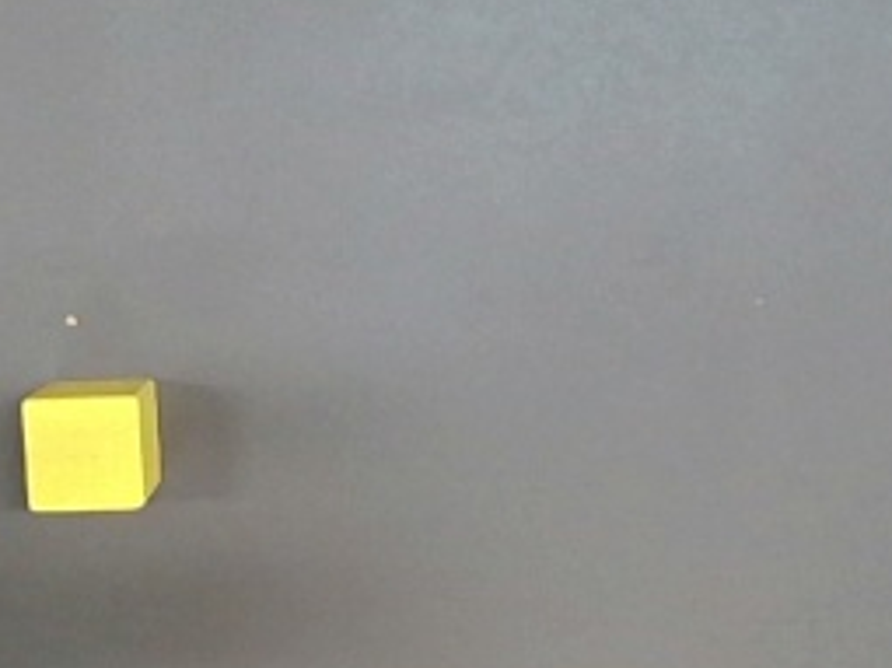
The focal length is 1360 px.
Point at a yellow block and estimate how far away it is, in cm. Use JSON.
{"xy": [85, 431], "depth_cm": 56.2}
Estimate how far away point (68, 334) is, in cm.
61.4
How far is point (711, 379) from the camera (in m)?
0.618
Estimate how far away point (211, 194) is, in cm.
60.5
